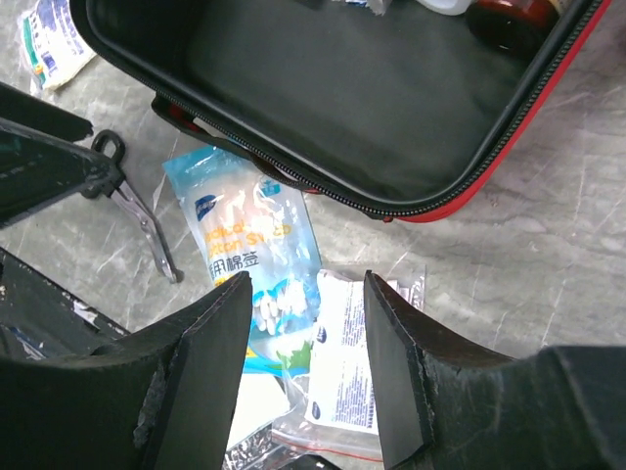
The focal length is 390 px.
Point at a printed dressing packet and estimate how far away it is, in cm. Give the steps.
Position in the image: (248, 222)
Opposite edges: (210, 277), (313, 236)
Span in the image = sqrt((313 - 210)^2 + (277 - 236)^2) = 111 px
Real span ≈ 7.4 cm
Distance from the camera = focal length * real span / span in the image = 390 * 7.4 / 111 = 26.0 cm
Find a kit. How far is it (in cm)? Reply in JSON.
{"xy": [389, 113], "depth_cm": 23.4}
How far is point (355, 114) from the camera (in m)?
0.24
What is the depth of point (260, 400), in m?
0.27
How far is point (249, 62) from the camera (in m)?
0.27
